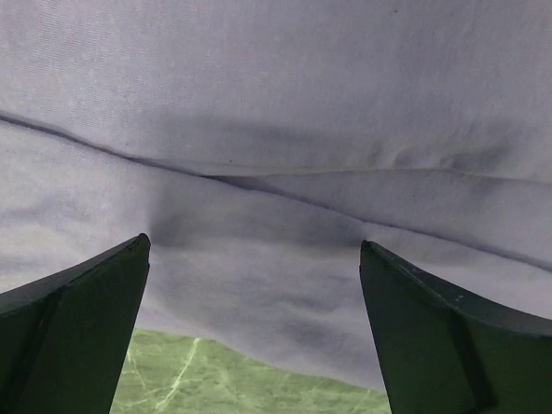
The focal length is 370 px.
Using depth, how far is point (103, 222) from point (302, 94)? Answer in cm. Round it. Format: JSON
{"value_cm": 11}
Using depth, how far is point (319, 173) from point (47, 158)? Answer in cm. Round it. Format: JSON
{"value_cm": 11}
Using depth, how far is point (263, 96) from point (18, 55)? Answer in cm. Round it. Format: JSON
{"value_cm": 9}
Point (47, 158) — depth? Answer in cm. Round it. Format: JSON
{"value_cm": 15}
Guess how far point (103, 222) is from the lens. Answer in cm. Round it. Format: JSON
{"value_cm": 17}
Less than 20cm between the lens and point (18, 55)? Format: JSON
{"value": true}
